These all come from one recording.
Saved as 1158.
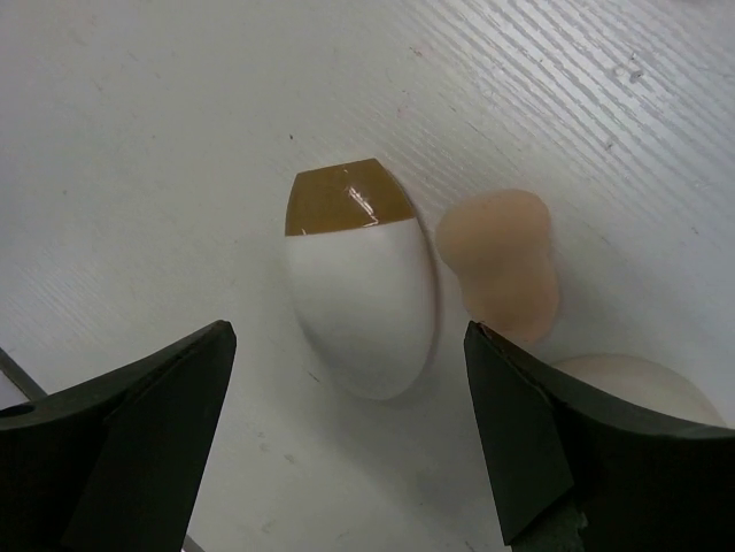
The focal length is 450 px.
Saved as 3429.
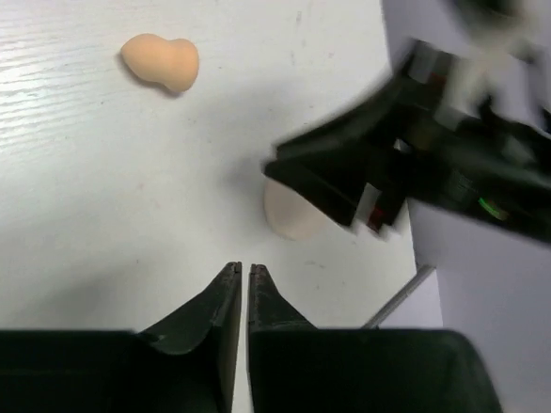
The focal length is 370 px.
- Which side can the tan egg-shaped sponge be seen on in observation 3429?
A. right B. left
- B
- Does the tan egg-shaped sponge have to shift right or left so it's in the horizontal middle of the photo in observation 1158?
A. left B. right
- A
